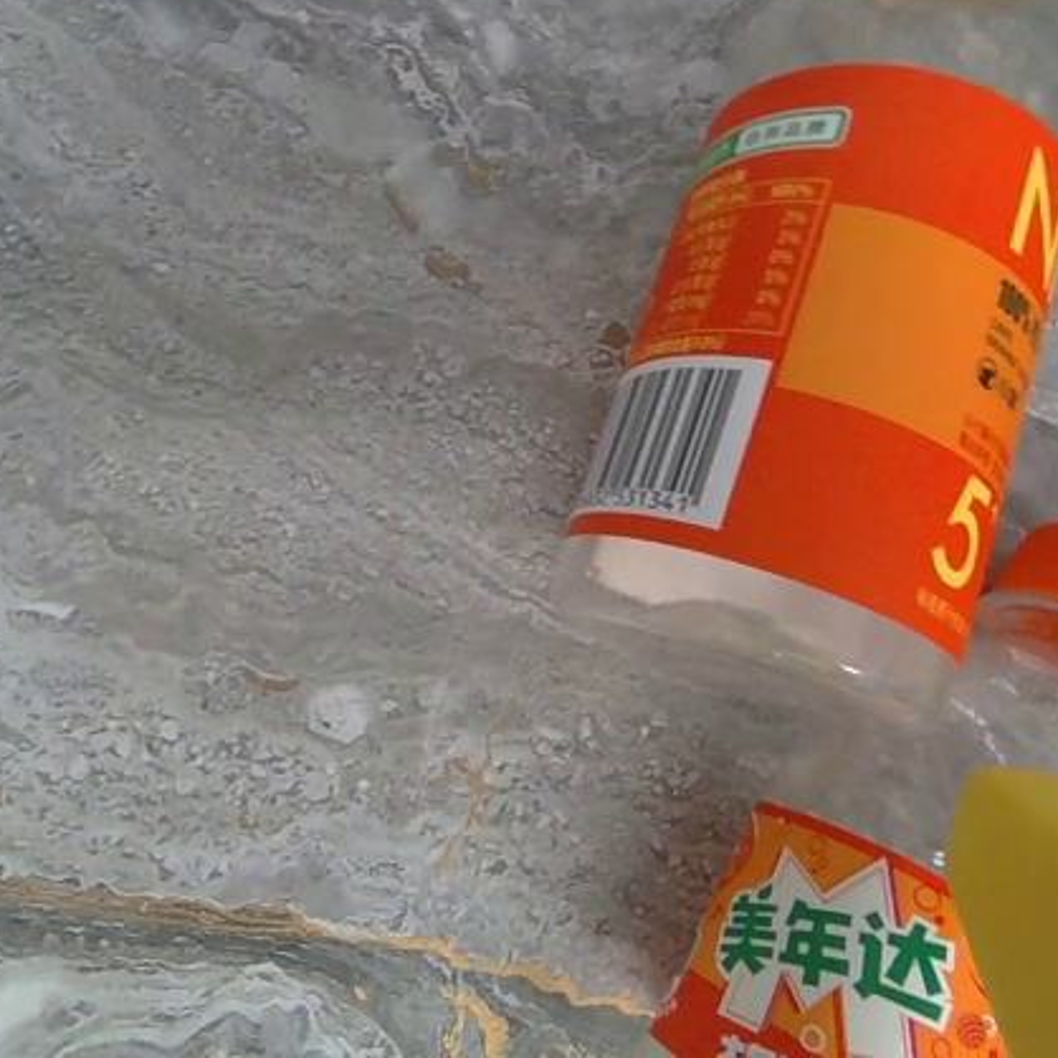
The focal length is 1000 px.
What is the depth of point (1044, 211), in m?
0.138
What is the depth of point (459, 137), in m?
0.186
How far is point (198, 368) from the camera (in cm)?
17.6
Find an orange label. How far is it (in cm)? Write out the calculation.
Location: (818, 413)
Edges: (660, 272), (1027, 389)
Size in pixels = √((1027 − 660)² + (389 − 272)²) = 385 px
Actual size ≈ 5.3 cm
Distance from the camera = focal length × actual size / size in pixels = 1000 × 5.3 / 385 = 13.8 cm
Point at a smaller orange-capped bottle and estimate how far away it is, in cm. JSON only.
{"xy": [828, 955], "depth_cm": 13.8}
